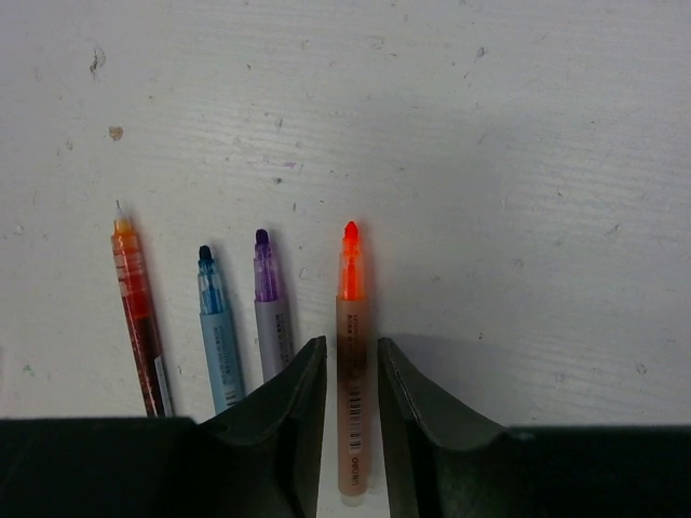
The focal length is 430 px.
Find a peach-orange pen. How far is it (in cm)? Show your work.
Pixel: (351, 299)
Endpoints: (336, 363), (366, 363)
Apparent span = 366 - 336 = 30 px
Physical span ≈ 1.0 cm
Distance = focal length * physical span / apparent span = 430 * 1.0 / 30 = 14.3 cm
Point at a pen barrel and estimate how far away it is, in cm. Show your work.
Pixel: (274, 331)
Endpoints: (259, 342), (291, 338)
Apparent span = sqrt((291 - 259)^2 + (342 - 338)^2) = 32 px
Physical span ≈ 1.2 cm
Distance = focal length * physical span / apparent span = 430 * 1.2 / 32 = 16.1 cm
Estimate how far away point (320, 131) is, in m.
0.145
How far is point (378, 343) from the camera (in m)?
0.153
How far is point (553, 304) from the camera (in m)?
0.136
